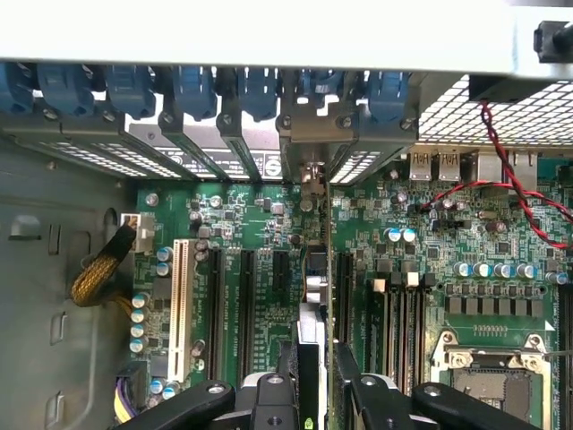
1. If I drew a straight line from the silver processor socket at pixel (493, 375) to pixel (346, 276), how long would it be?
11.3cm
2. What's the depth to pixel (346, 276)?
22.0cm
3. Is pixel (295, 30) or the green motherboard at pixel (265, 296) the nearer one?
pixel (295, 30)
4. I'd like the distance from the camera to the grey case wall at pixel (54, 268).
16.2cm
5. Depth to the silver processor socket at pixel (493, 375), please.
22.1cm
